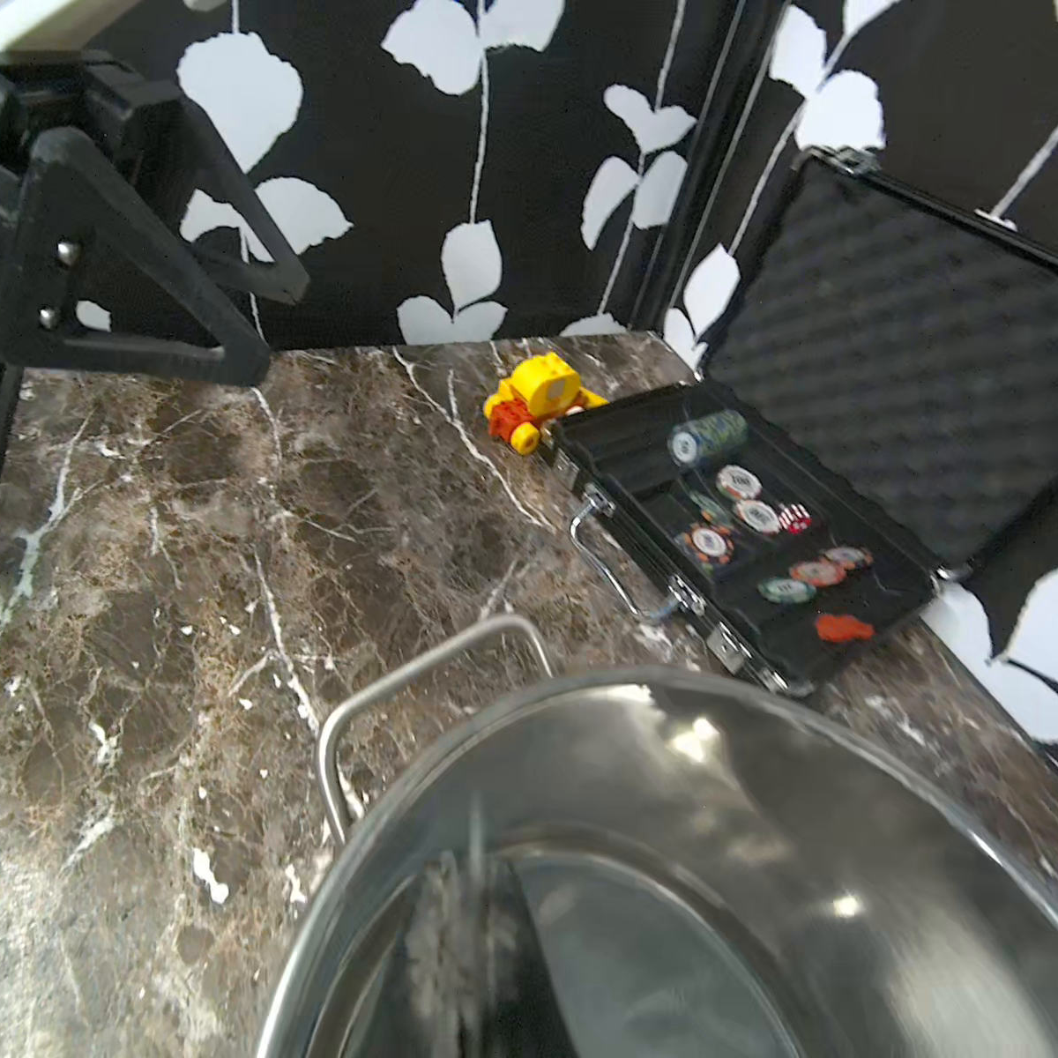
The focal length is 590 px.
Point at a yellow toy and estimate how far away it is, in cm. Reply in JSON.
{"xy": [540, 394], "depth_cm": 54.9}
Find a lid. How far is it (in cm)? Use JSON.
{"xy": [939, 354], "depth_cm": 45.6}
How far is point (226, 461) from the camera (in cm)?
51.1
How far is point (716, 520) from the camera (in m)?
0.504
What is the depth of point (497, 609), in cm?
44.9
